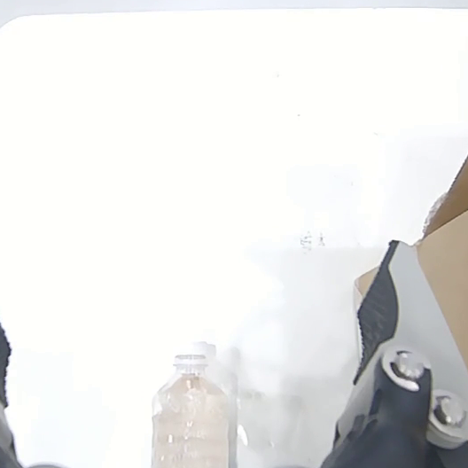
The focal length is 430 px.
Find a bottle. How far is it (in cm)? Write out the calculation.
Location: (189, 410)
Opposite edges: (152, 421), (229, 423)
Apparent span = sqrt((229 - 152)^2 + (423 - 421)^2) = 77 px
Actual span ≈ 6.8 cm
Distance from the camera = focal length * actual span / apparent span = 430 * 6.8 / 77 = 38.0 cm
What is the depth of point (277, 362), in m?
0.395
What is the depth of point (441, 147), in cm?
42.6
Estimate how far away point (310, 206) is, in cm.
43.0
